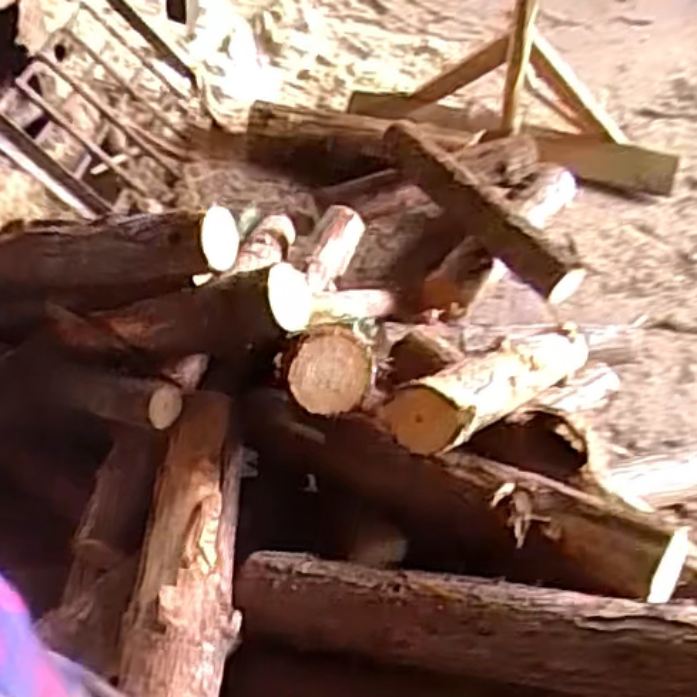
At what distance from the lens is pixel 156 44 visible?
2439 mm

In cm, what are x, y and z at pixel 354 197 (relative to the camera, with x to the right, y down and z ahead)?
(1.2, -34.9, 198.8)

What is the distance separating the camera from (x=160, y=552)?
0.909 m

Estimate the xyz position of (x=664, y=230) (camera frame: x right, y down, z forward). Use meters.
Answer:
(0.776, -0.288, 2.118)

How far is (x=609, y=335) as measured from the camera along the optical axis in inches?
67.46

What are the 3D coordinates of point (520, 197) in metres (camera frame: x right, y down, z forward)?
(0.387, -0.338, 1.936)

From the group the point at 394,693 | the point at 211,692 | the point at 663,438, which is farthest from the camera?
the point at 663,438

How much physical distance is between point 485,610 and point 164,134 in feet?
5.322

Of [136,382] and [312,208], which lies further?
[312,208]

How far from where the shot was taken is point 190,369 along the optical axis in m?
1.268

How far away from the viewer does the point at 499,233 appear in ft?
5.696

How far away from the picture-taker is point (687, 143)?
8.285 ft

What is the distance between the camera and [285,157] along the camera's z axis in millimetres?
2088

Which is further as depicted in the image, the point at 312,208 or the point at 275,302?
the point at 312,208

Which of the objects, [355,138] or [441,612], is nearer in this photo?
[441,612]

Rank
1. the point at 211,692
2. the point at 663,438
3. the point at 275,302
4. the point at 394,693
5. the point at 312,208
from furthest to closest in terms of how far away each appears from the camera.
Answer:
the point at 312,208 > the point at 663,438 > the point at 275,302 > the point at 394,693 > the point at 211,692

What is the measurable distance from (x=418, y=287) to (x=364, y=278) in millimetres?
137

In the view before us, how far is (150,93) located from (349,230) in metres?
0.917

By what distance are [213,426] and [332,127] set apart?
1153 millimetres

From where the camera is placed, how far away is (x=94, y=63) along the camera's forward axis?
212.7 centimetres

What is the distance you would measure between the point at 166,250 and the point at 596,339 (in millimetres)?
920

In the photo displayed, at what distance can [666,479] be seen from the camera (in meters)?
1.413

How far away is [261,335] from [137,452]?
8.85 inches
